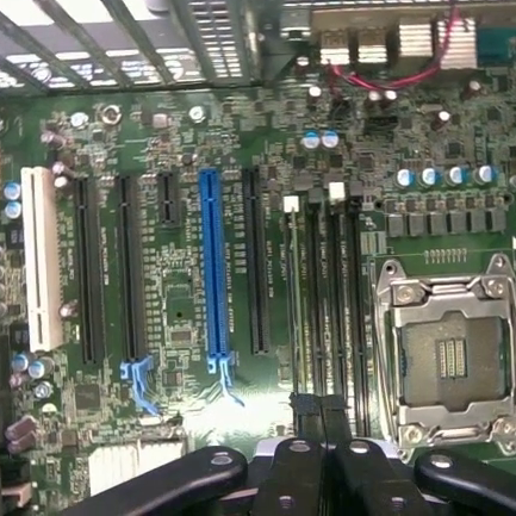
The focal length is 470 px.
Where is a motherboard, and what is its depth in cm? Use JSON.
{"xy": [218, 254], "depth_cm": 22.4}
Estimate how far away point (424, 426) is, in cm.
23.0
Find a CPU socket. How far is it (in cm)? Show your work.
Position in the image: (454, 372)
Opposite edges: (452, 277), (461, 442)
Size in pixels = sqrt((461 - 452)**2 + (442 - 277)**2) = 165 px
True size ~ 8.2 cm
Distance from the camera = focal length * true size / size in pixels = 470 * 8.2 / 165 = 23.4 cm
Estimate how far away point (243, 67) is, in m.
0.21
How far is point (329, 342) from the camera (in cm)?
23.3
